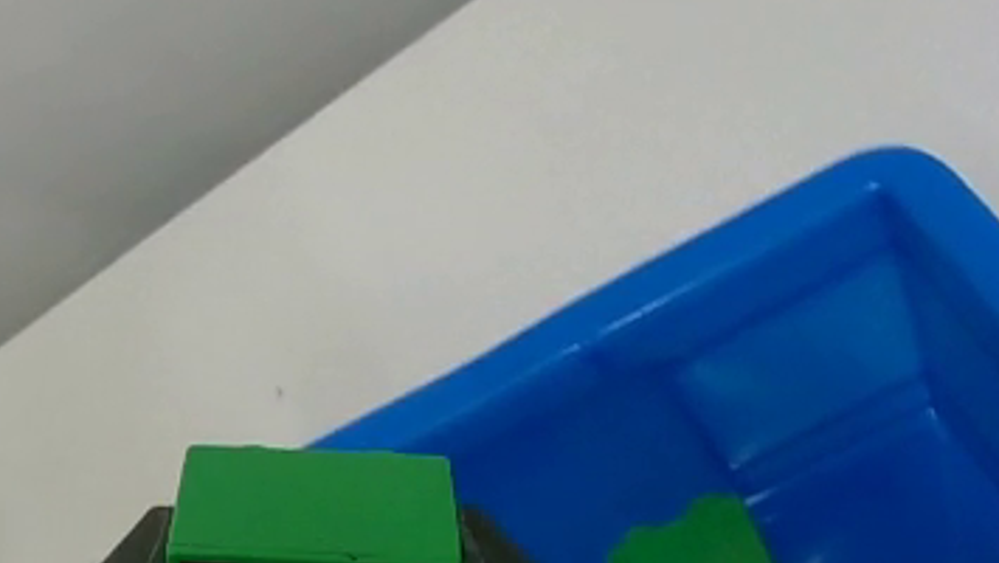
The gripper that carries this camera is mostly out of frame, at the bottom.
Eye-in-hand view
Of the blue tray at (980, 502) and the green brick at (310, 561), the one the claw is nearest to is the green brick.
